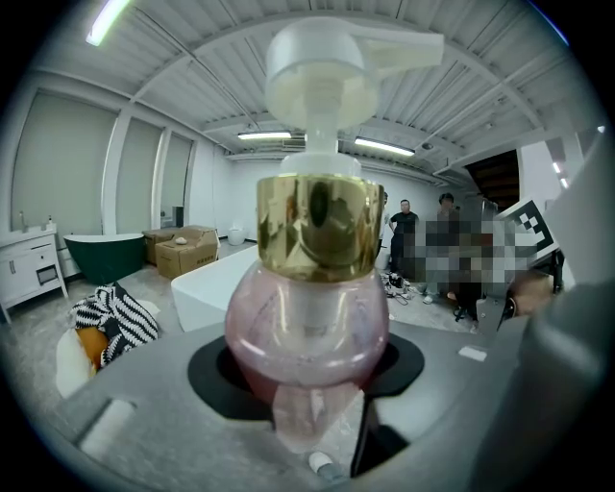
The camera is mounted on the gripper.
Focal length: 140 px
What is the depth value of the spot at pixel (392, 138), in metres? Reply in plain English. Maybe 2.42 m.
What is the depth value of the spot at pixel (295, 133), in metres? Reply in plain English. Maybe 2.77 m.
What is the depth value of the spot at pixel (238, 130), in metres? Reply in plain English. Maybe 2.73 m.
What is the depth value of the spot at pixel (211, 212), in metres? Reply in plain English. Maybe 3.59 m.
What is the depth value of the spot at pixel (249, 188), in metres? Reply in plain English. Maybe 4.13 m.
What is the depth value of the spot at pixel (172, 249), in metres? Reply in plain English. Maybe 1.47 m.
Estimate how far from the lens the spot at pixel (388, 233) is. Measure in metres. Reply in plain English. It's roughly 3.79 m from the lens.
